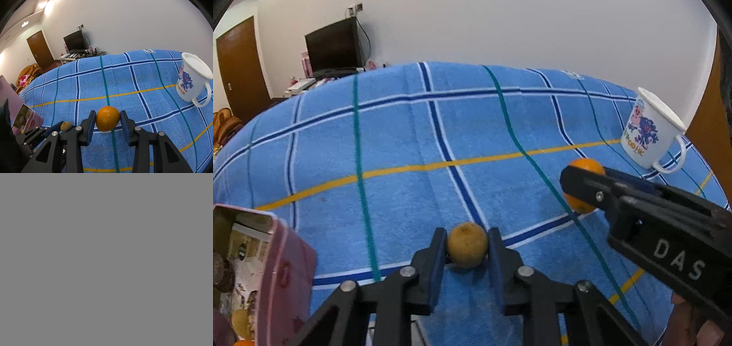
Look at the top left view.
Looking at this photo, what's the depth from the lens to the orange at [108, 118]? 10.6 centimetres
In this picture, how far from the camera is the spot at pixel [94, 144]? 12.4 centimetres
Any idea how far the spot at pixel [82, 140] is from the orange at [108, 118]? 5.0 centimetres
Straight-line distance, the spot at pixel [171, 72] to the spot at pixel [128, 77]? 13.9 centimetres
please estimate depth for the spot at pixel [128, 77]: 20.2 centimetres
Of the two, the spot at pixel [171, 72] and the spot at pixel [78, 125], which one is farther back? the spot at pixel [171, 72]
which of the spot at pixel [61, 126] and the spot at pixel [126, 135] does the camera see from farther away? the spot at pixel [61, 126]
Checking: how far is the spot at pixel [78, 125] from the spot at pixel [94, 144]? 5.4 centimetres
